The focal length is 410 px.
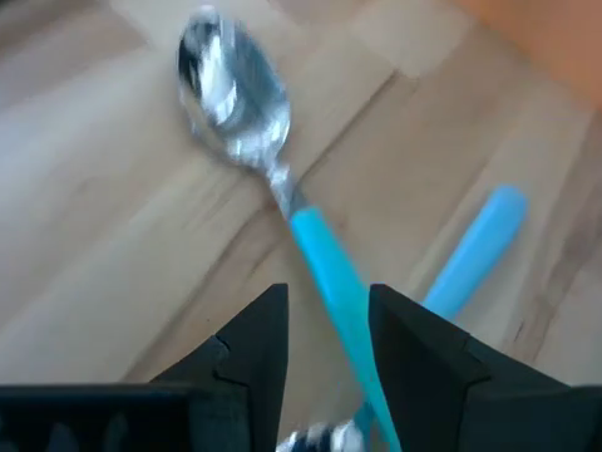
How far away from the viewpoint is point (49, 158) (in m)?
0.137

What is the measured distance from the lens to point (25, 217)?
0.423 ft

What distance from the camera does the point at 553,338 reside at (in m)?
0.153

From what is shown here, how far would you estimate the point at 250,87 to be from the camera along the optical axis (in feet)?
0.496

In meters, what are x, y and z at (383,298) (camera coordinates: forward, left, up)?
(0.095, -0.019, -0.017)

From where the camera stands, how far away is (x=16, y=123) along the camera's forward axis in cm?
13.9

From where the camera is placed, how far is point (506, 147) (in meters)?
0.181

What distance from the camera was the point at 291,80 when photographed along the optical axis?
169 mm

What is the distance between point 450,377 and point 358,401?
0.075 m

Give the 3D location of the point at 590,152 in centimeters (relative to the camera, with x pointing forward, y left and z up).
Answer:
(19.0, -13.4, 3.4)

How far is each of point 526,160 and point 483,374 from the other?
0.149 metres

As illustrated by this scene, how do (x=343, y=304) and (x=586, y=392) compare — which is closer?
(x=586, y=392)

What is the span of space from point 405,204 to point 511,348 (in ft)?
0.213

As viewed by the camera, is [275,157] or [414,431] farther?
[275,157]

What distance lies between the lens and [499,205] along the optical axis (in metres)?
0.166

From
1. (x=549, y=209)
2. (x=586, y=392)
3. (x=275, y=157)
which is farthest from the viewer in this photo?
(x=549, y=209)

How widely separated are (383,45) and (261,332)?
0.157m
